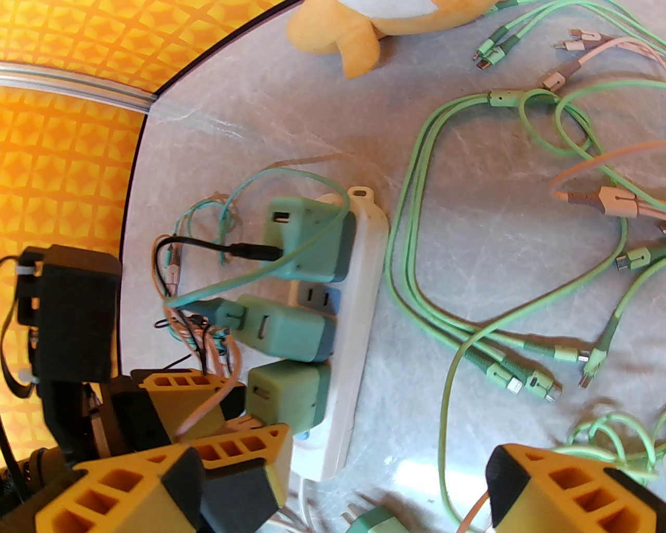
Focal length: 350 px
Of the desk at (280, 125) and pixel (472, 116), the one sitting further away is the desk at (280, 125).
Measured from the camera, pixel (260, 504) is 0.127 m away.
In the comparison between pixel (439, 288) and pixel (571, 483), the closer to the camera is pixel (571, 483).
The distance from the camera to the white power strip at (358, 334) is 0.201 m.
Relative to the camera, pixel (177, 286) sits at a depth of 0.377 m.
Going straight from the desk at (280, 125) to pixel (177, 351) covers 0.274 m.
